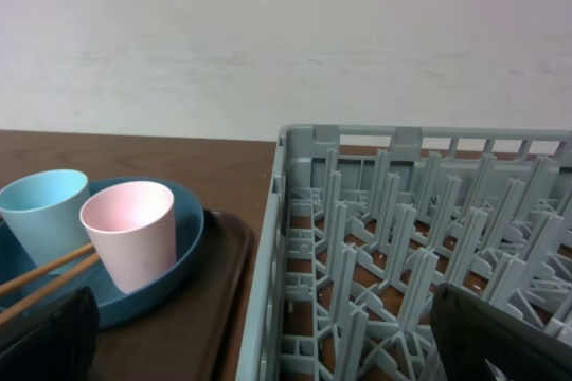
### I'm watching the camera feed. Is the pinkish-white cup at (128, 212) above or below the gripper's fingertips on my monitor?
Above

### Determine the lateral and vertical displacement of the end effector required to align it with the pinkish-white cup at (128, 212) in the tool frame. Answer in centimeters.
Left: 11.8 cm; down: 7.8 cm

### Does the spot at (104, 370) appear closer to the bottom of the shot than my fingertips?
Yes

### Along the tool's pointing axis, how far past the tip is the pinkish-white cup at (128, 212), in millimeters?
203 mm

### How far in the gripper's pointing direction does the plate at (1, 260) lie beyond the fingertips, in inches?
7.1 in

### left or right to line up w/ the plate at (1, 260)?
Left

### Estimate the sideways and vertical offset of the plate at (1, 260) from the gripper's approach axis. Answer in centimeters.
Left: 23.2 cm; down: 11.6 cm

